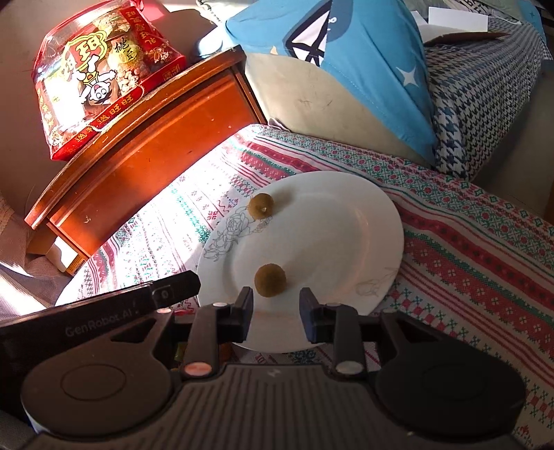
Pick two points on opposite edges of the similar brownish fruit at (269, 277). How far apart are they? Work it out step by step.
Actual size ≈ 2.7 cm
Edges: (265, 264), (275, 295)
Apparent size = √((275 − 265)² + (295 − 264)²) = 33 px
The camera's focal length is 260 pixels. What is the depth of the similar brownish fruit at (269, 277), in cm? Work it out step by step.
Depth = focal length × actual size / apparent size = 260 × 2.7 / 33 = 21.3 cm
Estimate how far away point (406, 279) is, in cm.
17.6
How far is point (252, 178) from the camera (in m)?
0.35
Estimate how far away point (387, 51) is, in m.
0.17
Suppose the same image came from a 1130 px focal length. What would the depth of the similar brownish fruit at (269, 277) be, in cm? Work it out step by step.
Depth = focal length × actual size / apparent size = 1130 × 2.7 / 33 = 92.5 cm
